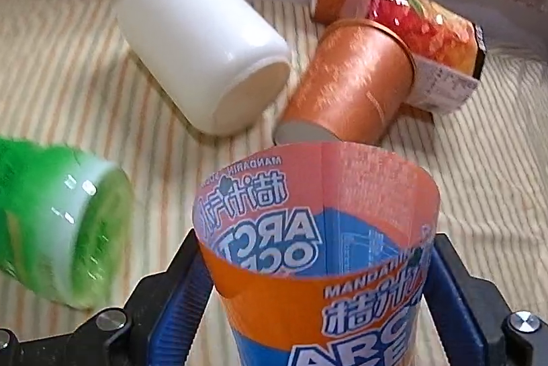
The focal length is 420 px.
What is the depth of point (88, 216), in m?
0.135
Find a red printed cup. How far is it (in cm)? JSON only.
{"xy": [439, 45], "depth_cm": 26.8}
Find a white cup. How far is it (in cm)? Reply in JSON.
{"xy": [205, 42], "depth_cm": 20.4}
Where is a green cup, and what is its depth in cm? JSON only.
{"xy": [9, 207], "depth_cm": 12.1}
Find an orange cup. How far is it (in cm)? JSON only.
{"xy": [353, 79], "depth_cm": 23.0}
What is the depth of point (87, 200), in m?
0.133
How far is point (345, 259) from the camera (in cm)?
8.9
